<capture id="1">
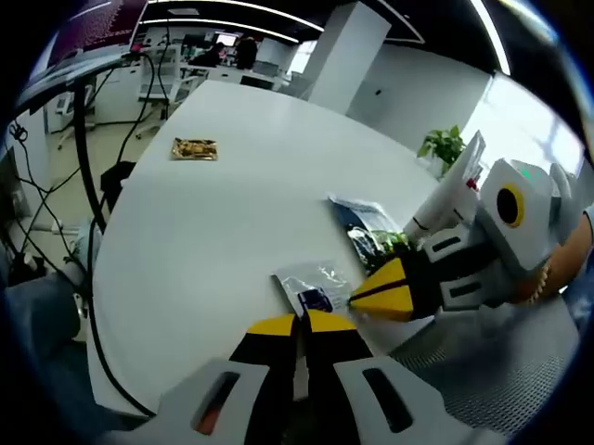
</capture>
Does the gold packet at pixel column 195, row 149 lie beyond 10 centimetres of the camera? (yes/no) Yes
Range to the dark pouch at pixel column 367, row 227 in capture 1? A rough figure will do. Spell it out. Twenty-three centimetres
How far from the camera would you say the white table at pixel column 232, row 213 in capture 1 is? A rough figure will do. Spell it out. Seventeen centimetres
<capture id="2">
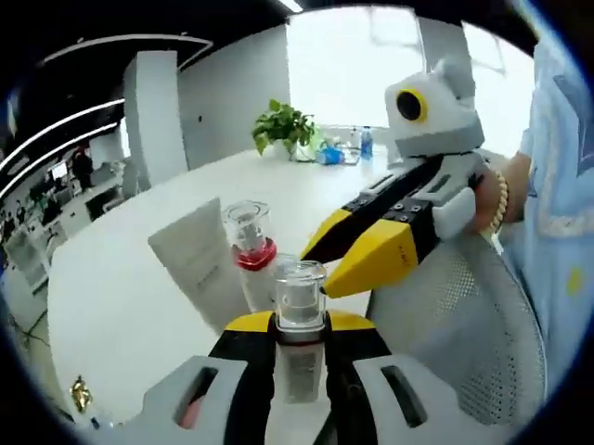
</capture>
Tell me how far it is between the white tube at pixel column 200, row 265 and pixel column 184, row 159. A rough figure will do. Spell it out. Three hundred twenty-seven centimetres
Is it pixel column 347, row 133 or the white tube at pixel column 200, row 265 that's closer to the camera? The white tube at pixel column 200, row 265
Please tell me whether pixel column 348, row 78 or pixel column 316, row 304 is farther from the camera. Pixel column 348, row 78
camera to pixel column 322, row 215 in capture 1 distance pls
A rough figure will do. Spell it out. Twenty-two centimetres
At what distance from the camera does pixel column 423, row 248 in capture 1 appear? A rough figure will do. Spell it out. Thirteen centimetres
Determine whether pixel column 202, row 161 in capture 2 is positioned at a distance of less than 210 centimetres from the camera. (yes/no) No
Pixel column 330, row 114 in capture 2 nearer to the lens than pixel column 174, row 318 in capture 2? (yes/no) No
